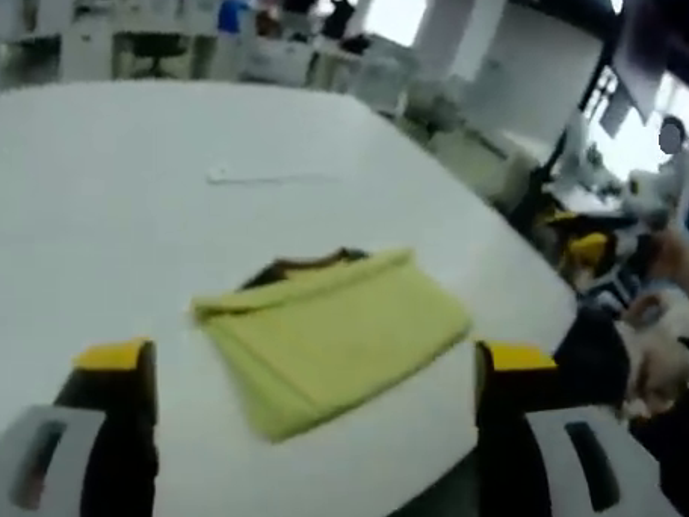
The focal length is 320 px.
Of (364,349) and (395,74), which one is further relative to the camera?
(395,74)

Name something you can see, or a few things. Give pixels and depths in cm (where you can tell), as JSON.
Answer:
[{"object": "garment", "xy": [333, 333], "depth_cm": 40.3}, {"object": "table", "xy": [12, 219]}]

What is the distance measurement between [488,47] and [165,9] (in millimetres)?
4329

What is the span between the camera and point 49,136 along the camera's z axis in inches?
17.09

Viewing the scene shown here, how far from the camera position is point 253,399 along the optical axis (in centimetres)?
30.4

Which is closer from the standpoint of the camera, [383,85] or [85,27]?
[85,27]

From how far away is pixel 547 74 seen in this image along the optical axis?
11.426 ft

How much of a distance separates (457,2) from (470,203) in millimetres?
4213

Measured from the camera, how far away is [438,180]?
88.5 cm

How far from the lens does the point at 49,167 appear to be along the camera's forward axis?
15.24 inches

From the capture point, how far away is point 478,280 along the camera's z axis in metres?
0.601

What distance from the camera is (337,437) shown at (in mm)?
309

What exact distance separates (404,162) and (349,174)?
0.824 ft

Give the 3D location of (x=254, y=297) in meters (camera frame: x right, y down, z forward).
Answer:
(-0.111, 0.050, 0.391)

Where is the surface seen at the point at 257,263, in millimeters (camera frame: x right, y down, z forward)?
(-122, 9, 445)

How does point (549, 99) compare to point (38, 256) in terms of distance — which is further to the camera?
point (549, 99)

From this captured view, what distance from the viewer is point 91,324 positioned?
277 mm

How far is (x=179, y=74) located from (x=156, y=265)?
10.683ft
